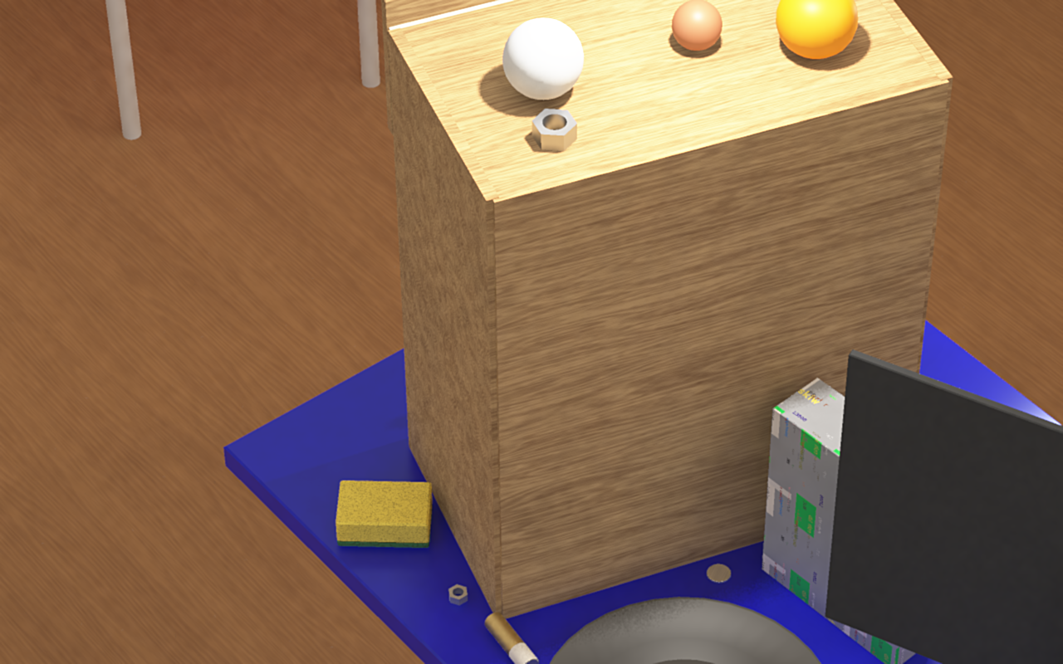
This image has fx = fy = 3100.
Q1. i need the depth for the nut at x=554, y=129
A1. 2.54 m

Q2. Let me know whether the coin at x=718, y=573 is farther from the camera than 6 m. Write 1 for yes and 0 for no.
A2. 0

Q3. depth from camera for the surface at x=521, y=639
A3. 2.81 m

Q4. As seen in the photo, which lies farther from the camera: the surface at x=379, y=371 or the ball at x=697, y=25?
A4. the surface at x=379, y=371

Q5. For this image, determine the depth of the sponge at x=384, y=514.
A5. 2.88 m

Q6. If you measured straight from the coin at x=718, y=573 to the surface at x=382, y=502 with a ruler, what would you get?
A6. 0.32 m

